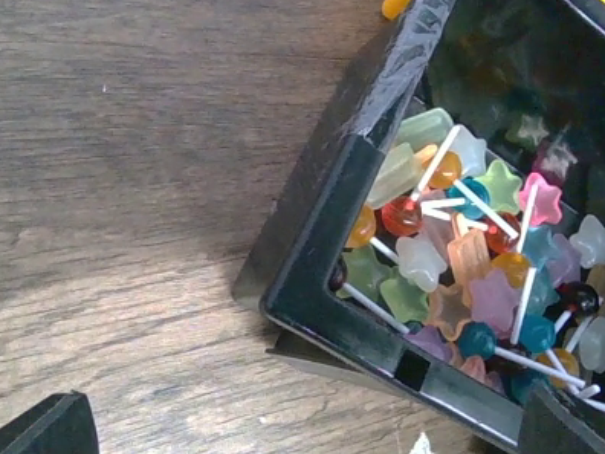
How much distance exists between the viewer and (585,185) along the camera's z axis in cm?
23.3

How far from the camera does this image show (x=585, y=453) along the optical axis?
3.05 inches

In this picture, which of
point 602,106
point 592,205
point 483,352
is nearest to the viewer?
point 602,106

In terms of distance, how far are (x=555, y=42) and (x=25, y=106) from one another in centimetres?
15.9

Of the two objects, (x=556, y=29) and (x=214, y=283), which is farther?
(x=214, y=283)

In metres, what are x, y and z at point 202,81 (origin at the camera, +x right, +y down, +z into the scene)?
(-0.034, -0.049, 0.200)

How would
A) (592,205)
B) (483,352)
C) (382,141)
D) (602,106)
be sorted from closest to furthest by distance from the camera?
(382,141), (602,106), (483,352), (592,205)

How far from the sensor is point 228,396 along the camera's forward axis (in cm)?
19.1

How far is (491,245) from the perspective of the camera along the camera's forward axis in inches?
8.80

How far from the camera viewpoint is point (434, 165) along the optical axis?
0.671 feet

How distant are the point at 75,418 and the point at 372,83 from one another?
9.0 cm

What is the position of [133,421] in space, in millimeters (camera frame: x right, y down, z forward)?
(-50, 58, 180)

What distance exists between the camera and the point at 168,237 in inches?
7.47

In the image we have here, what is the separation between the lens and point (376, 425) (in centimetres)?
20.8

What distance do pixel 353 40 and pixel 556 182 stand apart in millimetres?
100

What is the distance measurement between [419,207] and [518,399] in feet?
0.27

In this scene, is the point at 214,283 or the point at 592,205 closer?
the point at 214,283

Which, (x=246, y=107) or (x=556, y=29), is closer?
(x=556, y=29)

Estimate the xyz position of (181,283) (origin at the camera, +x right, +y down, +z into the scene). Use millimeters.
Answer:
(-38, 18, 190)

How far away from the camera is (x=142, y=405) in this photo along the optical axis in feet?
0.59

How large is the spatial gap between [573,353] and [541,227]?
50mm

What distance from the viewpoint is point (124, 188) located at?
0.19 meters
